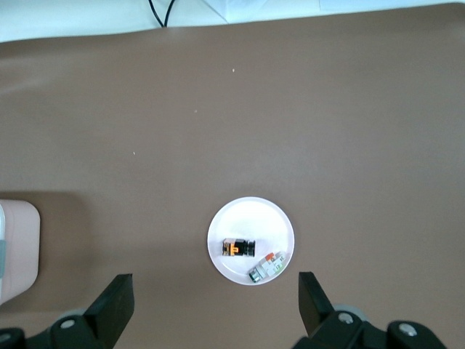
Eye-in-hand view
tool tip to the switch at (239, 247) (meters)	0.420
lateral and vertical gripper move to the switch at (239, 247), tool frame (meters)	0.025 right / 0.134 down
